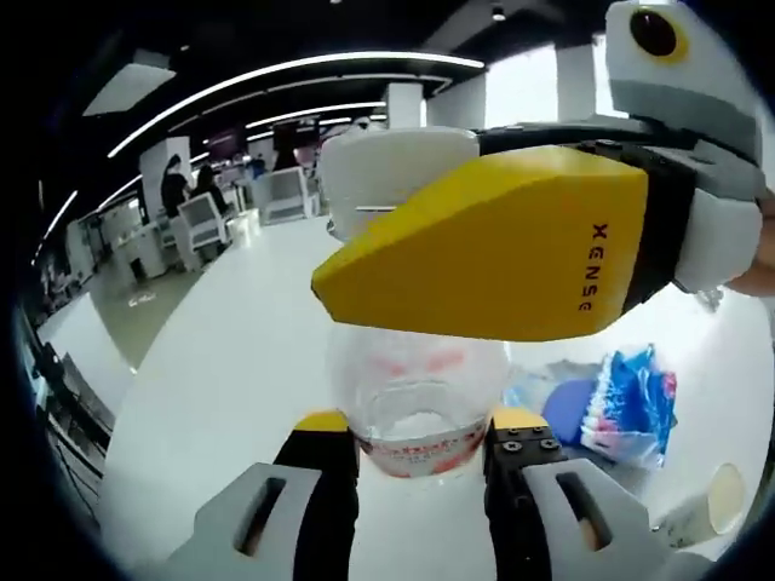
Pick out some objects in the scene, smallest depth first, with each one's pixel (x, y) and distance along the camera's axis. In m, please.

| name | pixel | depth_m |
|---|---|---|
| white chair | [205, 225] | 1.827 |
| white chair | [282, 195] | 2.044 |

